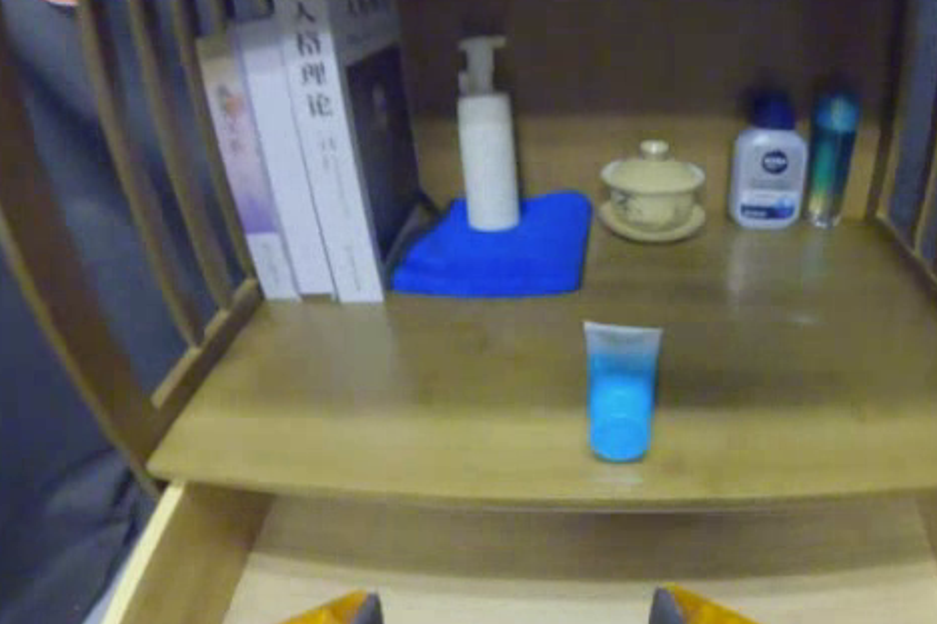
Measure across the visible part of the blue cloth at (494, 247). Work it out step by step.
Actual size ≈ 14.3 cm
Edge pixels: (407, 254), (586, 241)
Apparent size = √((586 - 407)² + (254 - 241)²) = 179 px
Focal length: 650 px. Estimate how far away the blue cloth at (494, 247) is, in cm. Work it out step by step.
Depth = focal length × actual size / apparent size = 650 × 14.3 / 179 = 51.9 cm
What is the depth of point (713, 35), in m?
0.47
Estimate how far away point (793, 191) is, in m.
0.52
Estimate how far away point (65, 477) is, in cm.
109.2
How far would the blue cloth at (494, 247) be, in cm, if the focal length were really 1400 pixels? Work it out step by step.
Depth = focal length × actual size / apparent size = 1400 × 14.3 / 179 = 111.8 cm
